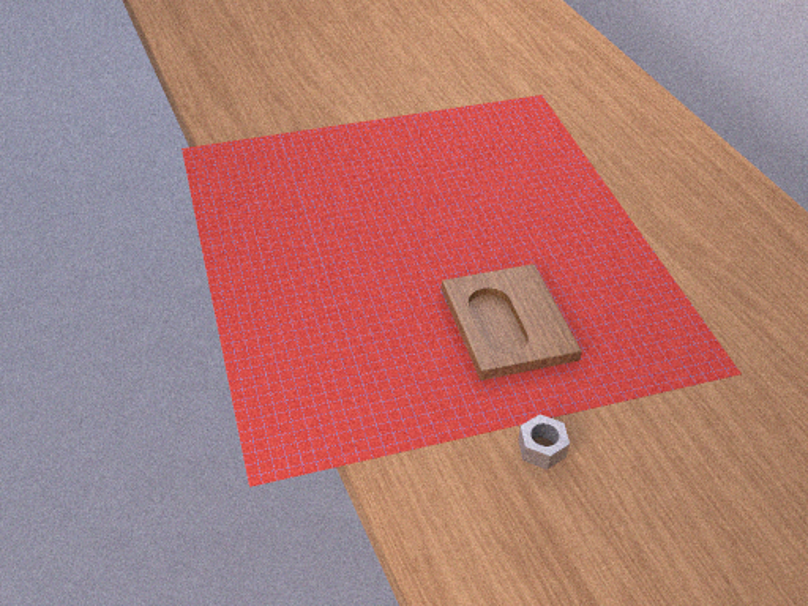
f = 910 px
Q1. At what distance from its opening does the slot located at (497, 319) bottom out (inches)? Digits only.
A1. 0.3

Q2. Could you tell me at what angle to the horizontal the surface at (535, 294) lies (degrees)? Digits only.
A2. 0

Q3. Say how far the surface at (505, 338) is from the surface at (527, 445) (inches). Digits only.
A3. 4.6

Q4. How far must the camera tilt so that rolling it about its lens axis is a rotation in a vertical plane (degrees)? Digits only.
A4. 45

